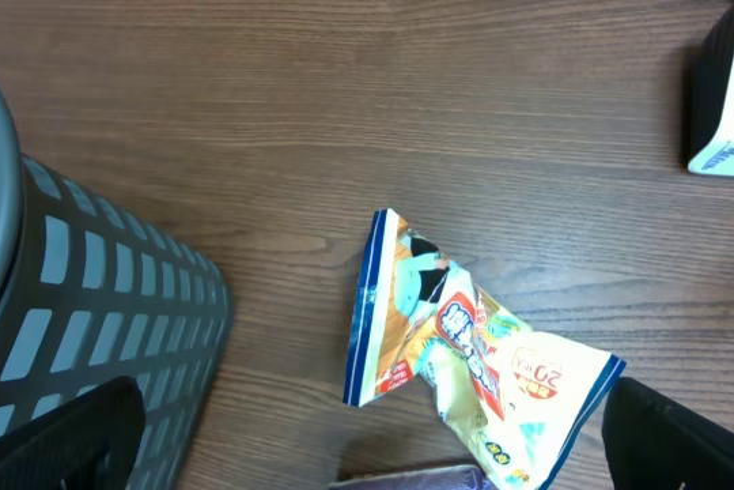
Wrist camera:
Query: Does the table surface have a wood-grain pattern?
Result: Yes, it does
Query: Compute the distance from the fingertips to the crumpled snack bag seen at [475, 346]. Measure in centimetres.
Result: 21.0cm.
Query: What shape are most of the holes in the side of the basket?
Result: Roughly rectangular
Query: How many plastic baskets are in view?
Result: One
